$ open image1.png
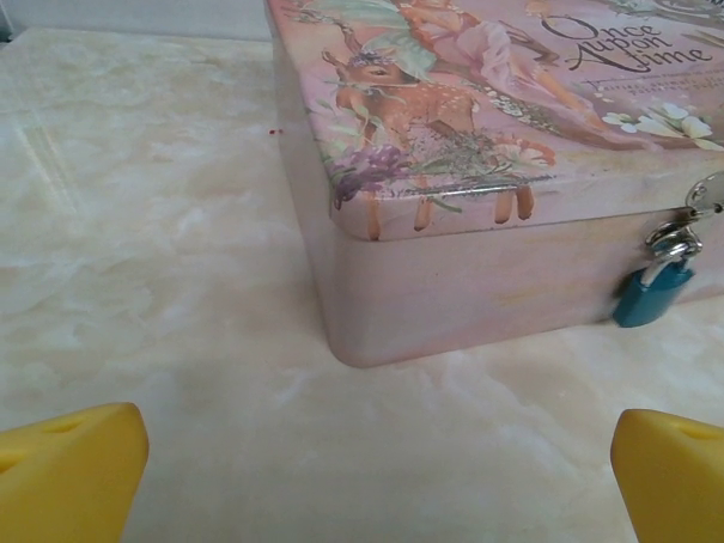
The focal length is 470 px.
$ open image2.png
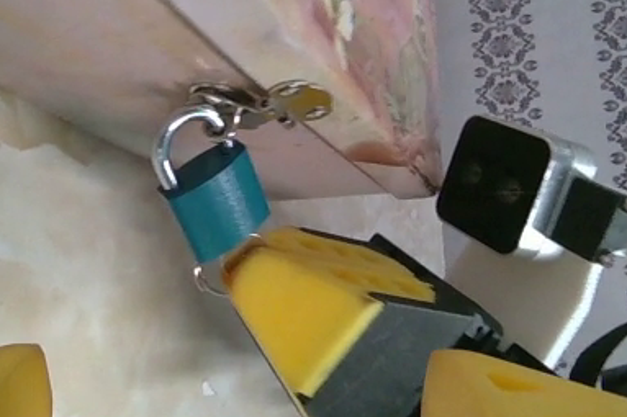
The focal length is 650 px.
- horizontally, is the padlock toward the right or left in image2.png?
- left
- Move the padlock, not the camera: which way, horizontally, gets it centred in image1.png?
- left
